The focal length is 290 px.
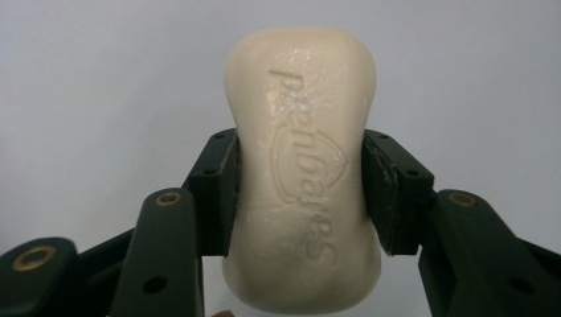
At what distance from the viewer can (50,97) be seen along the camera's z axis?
0.566ft

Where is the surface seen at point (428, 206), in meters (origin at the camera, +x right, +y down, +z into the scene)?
(0.038, 0.012, 0.074)

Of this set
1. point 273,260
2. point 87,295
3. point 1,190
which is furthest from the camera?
point 1,190

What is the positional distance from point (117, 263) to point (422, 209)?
7.6 centimetres

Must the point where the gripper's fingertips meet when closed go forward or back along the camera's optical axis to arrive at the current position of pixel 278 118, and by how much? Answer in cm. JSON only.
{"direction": "back", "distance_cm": 2.8}

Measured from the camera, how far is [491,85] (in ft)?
0.593

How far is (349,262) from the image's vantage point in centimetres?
8.1

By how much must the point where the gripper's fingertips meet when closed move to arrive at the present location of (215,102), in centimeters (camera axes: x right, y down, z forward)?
(-4.5, -3.0, 6.7)

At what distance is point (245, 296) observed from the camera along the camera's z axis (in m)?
0.084

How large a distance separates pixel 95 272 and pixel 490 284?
78 millimetres

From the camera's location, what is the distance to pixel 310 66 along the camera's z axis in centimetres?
8.0

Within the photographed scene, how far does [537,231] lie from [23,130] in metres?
0.306

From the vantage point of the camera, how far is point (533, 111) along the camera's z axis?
17.8cm

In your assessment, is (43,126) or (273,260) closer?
(273,260)

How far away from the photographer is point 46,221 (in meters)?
0.159

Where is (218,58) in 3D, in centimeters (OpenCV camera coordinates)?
(-3.9, -6.3, 17.9)

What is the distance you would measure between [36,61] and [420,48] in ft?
0.792

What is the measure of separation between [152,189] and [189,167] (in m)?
0.024

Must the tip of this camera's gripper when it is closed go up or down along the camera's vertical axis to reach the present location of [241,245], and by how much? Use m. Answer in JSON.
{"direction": "down", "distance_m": 0.030}

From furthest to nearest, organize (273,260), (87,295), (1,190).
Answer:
(1,190), (273,260), (87,295)

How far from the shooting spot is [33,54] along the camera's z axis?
0.581ft

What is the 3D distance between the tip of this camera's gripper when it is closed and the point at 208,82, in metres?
0.095

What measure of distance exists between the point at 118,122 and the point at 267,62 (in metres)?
0.131

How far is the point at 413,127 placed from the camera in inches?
6.87

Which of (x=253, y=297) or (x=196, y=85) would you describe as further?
(x=196, y=85)

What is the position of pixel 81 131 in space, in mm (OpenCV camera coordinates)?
(-118, -16, 169)
